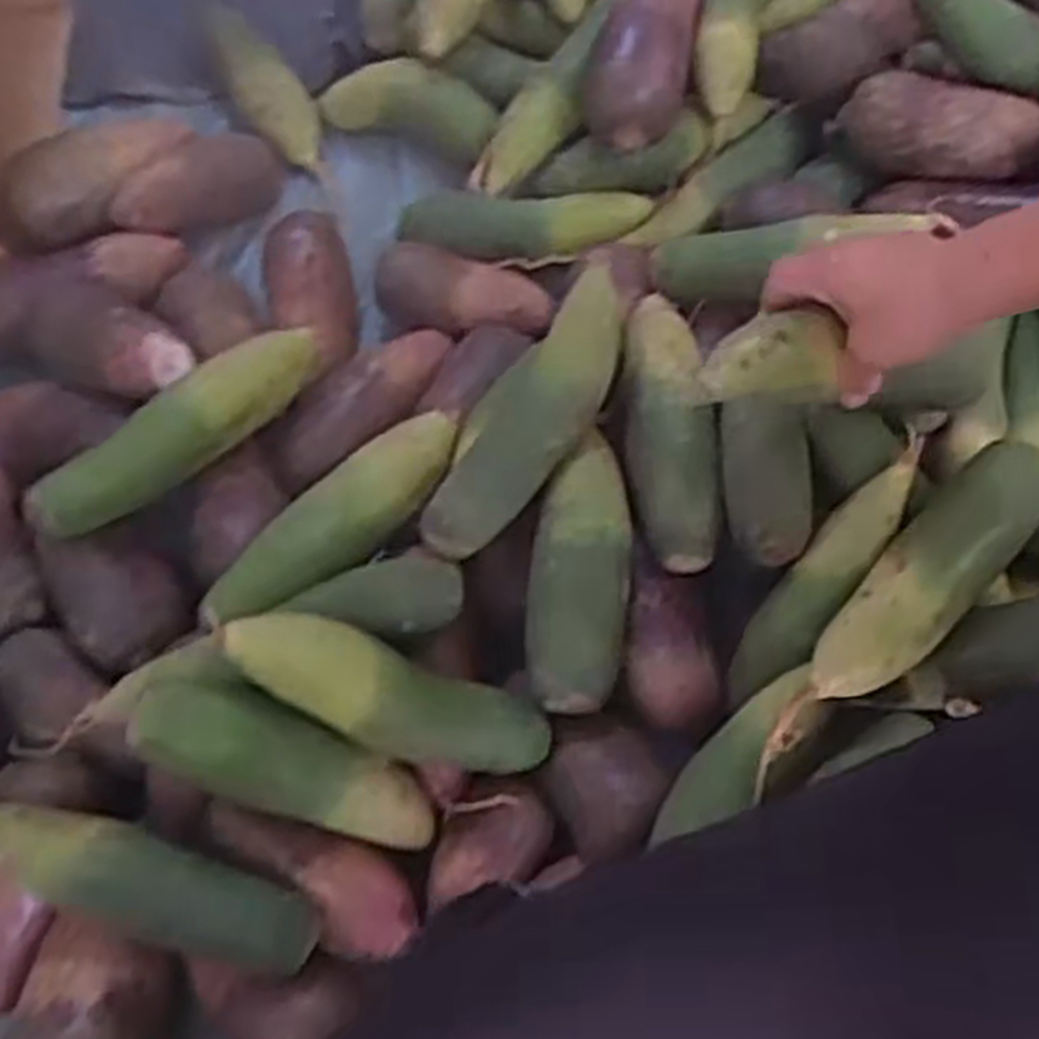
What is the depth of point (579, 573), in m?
0.68
